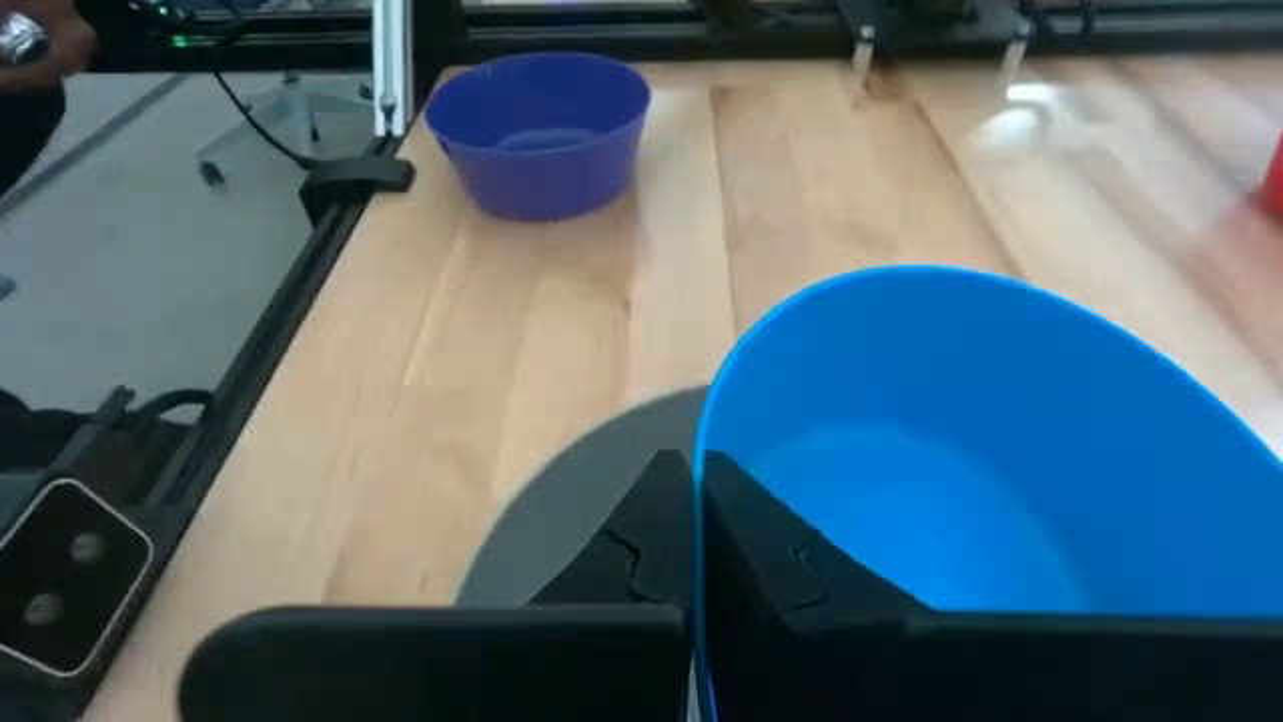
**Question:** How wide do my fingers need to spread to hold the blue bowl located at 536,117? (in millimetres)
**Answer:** 108 mm

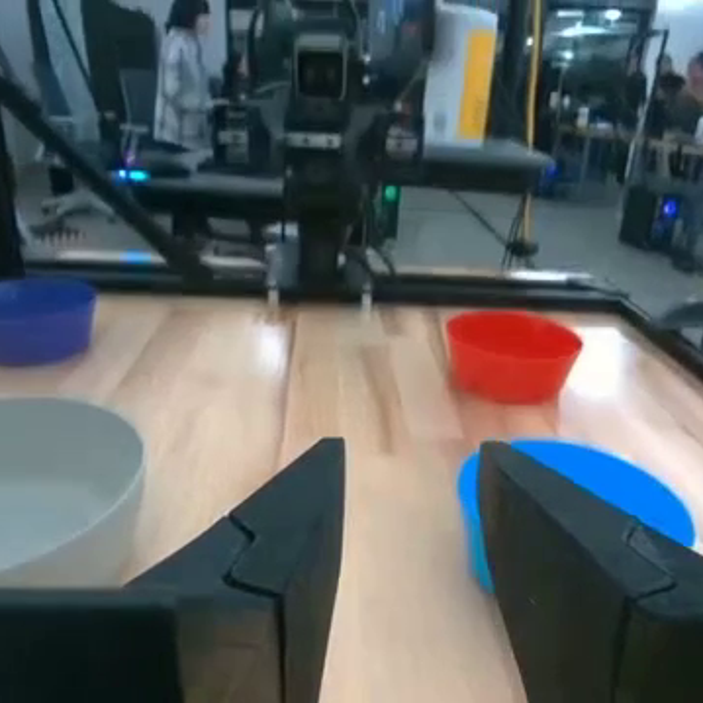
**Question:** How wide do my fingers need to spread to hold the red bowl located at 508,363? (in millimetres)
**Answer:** 102 mm

